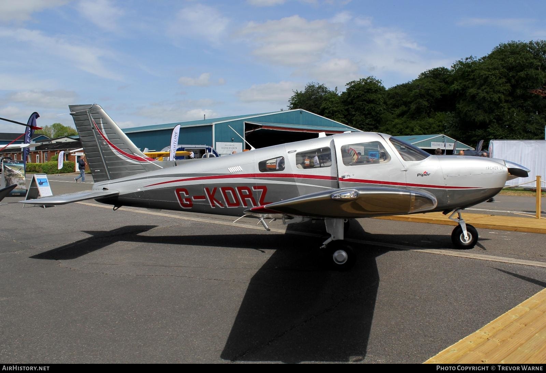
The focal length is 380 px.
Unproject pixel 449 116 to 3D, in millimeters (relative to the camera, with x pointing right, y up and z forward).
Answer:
(25132, 9888, 54188)

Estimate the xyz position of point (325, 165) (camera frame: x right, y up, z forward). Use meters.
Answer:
(0.88, 0.35, 6.44)

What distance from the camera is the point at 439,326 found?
3.82 m

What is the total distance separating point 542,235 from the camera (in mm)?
7656

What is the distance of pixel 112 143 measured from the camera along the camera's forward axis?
26.0 feet

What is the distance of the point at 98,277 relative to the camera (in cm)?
558

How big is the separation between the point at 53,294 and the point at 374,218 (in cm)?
775

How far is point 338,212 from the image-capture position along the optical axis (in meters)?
4.35

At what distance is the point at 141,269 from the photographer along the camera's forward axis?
596 centimetres

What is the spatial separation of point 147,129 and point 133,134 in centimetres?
253

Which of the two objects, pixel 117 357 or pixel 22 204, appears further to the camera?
pixel 22 204

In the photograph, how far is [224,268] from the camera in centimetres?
594

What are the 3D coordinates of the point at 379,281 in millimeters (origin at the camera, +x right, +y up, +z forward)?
(1467, -1301, 5230)

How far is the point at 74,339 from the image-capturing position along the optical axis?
368 centimetres

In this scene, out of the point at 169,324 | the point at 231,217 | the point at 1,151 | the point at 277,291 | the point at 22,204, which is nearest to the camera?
the point at 169,324

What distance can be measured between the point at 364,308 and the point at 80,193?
5.44 metres

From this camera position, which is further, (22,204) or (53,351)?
(22,204)

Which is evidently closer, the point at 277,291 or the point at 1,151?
the point at 277,291

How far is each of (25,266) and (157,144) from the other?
32.8 m

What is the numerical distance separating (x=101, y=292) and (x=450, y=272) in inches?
190

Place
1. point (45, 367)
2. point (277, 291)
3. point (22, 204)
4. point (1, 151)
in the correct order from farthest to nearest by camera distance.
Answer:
point (22, 204) → point (1, 151) → point (277, 291) → point (45, 367)

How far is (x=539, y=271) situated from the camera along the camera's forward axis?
542 centimetres

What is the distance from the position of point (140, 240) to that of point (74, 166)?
40383 mm
